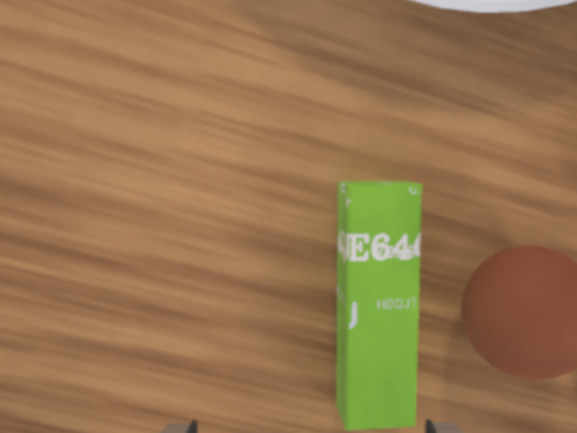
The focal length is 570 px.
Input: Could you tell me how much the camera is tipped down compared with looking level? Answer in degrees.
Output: 82
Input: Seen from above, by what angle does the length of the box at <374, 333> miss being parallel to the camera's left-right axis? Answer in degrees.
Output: 90
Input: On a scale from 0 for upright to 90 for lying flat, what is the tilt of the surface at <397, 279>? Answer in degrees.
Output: 90
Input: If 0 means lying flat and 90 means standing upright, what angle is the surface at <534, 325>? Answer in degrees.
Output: 24
